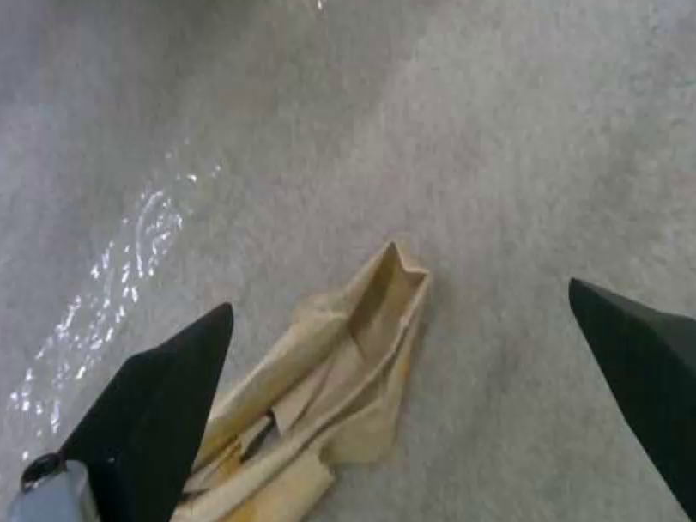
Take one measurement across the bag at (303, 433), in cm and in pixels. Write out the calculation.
True size ~ 6.3 cm
Edges: (245, 378), (339, 466)
Size in the image = sqrt((339 - 245)**2 + (466 - 378)**2) = 129 px
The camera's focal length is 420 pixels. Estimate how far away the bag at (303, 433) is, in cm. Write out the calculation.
Depth = focal length * true size / size in the image = 420 * 6.3 / 129 = 20.5 cm
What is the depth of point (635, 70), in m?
0.261
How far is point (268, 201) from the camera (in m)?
0.281
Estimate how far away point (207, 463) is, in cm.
21.3
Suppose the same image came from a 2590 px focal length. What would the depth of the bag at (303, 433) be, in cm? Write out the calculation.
Depth = focal length * true size / size in the image = 2590 * 6.3 / 129 = 126.5 cm
